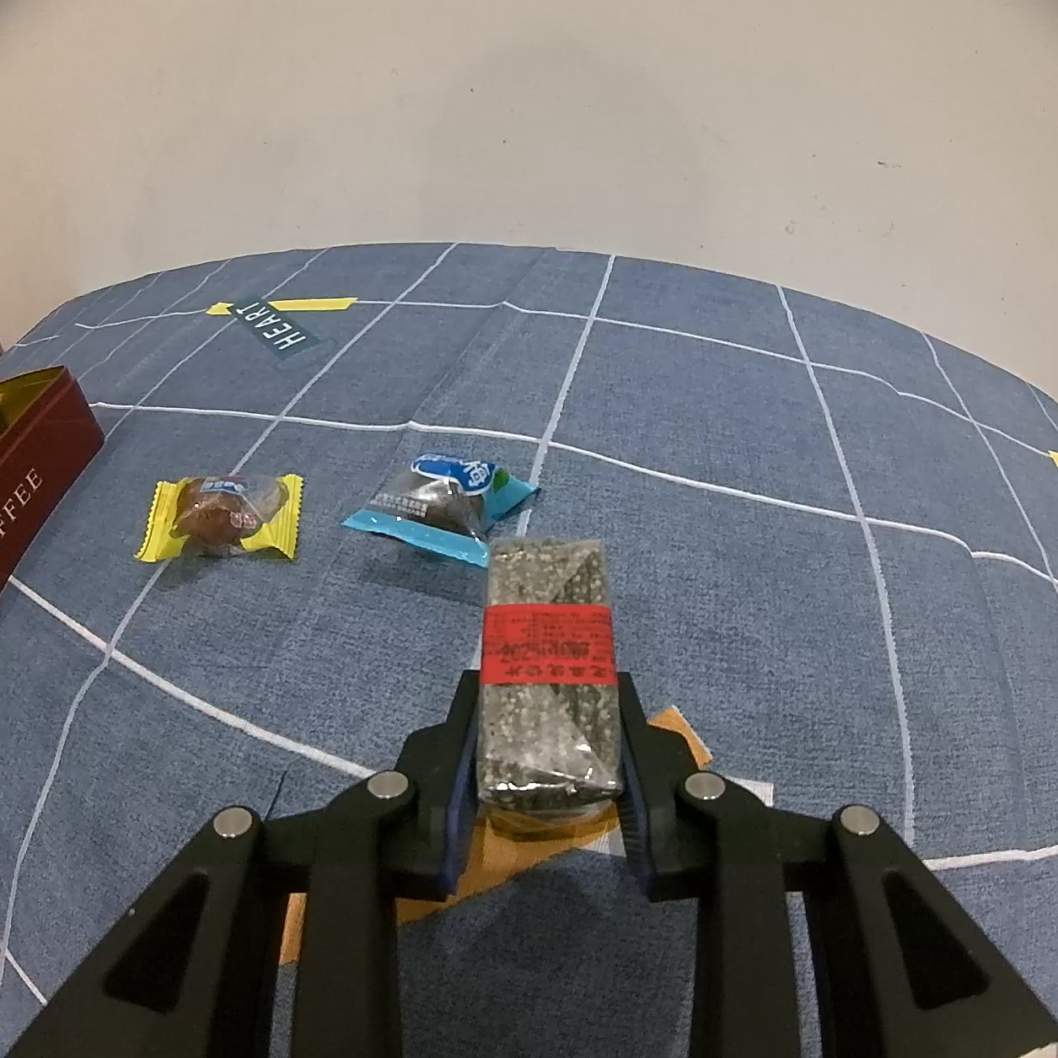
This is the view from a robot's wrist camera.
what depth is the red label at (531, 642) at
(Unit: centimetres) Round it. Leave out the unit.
10
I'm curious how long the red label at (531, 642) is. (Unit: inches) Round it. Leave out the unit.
1
